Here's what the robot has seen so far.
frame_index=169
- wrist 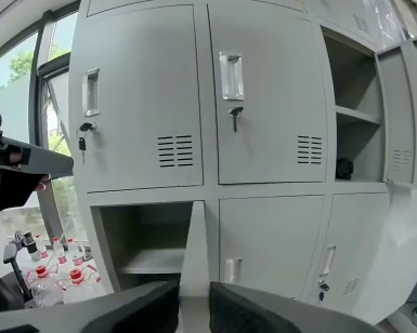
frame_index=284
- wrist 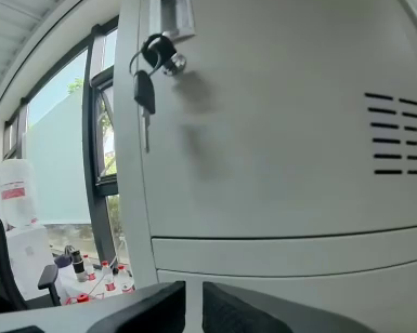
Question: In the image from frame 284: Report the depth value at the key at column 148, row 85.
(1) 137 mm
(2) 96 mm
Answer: (2)

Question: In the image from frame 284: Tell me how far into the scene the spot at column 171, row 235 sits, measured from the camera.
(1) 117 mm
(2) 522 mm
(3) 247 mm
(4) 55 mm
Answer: (1)

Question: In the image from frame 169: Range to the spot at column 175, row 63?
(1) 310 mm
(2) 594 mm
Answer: (1)

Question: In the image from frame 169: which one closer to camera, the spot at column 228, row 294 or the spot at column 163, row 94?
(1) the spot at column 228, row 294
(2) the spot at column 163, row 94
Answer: (1)

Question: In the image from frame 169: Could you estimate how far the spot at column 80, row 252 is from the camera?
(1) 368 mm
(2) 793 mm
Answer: (2)

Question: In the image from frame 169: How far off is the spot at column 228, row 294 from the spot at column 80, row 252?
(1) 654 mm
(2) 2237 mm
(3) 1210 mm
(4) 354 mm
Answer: (3)

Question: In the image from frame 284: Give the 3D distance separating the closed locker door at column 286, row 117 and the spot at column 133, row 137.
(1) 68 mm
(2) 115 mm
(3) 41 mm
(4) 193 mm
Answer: (2)

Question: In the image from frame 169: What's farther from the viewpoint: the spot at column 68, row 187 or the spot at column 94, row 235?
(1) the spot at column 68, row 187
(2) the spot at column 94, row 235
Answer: (1)

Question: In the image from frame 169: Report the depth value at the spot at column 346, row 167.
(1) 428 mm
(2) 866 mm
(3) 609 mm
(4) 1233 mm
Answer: (1)

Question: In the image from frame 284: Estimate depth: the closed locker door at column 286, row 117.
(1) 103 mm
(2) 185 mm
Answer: (1)

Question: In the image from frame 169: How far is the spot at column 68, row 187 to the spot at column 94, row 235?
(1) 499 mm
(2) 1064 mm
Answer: (2)

